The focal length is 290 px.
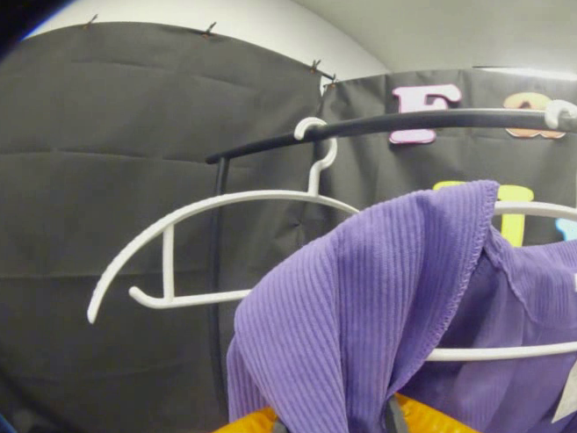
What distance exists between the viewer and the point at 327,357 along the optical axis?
9.2 cm

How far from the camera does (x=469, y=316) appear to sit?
11.5cm

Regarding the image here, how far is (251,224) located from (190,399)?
792 mm

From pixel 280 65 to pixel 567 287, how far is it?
1.475m

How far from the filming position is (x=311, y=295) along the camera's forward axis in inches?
4.05

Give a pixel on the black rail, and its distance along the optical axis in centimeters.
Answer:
[472,120], 18.6 centimeters

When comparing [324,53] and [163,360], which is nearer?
[163,360]

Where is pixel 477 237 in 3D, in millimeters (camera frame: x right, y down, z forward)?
(72, 7, 90)

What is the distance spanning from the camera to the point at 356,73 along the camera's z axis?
2.336 m

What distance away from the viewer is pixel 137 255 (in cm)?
77.3

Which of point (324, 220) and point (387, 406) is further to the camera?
point (324, 220)

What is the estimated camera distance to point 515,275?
112 mm

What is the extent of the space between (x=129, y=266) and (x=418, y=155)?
110.6cm

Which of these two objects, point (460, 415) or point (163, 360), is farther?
point (163, 360)

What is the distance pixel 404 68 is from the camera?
2843 millimetres

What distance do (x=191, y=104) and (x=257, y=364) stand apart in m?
1.061

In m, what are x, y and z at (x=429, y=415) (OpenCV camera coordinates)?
(0.057, 0.095, 0.078)

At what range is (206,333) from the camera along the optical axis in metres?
0.881
